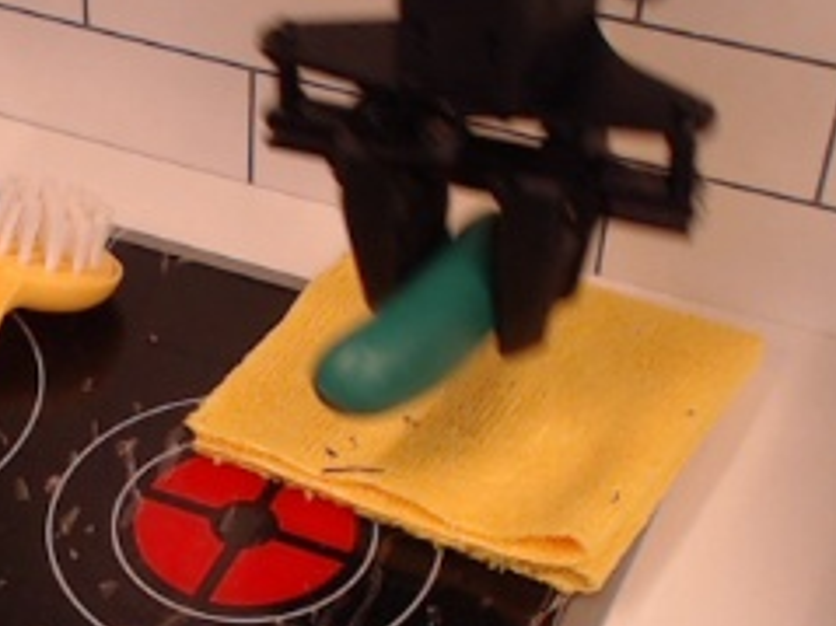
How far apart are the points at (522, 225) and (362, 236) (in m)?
0.042
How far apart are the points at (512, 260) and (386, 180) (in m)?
0.033
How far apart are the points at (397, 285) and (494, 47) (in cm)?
7.2
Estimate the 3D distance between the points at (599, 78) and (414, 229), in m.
0.060
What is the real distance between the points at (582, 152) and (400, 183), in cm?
4.4
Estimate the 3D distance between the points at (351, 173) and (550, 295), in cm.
5.2
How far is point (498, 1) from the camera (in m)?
0.432
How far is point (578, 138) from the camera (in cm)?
45.7
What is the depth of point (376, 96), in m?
0.475
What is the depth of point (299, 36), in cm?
47.5
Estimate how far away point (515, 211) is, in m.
0.461
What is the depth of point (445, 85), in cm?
45.2
